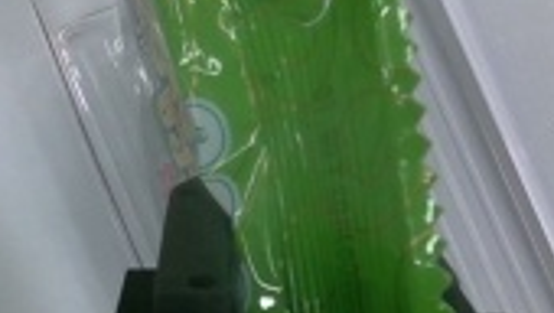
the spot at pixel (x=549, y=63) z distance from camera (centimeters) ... 29.6
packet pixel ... (x=278, y=76)
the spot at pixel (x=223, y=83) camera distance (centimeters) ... 9.1
